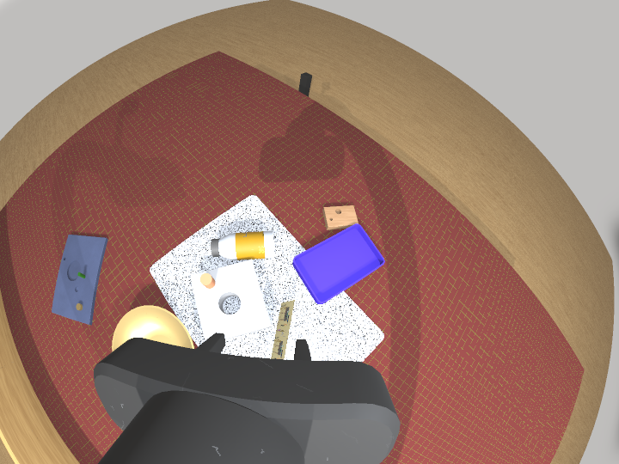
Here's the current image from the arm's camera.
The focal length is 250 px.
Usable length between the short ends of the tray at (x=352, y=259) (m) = 0.140
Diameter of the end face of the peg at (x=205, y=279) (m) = 0.018
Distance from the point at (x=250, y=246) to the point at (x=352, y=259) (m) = 0.181
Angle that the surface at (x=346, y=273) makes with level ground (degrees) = 0
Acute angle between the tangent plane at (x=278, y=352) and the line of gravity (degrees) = 17
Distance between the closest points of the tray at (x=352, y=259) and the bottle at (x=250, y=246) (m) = 0.031
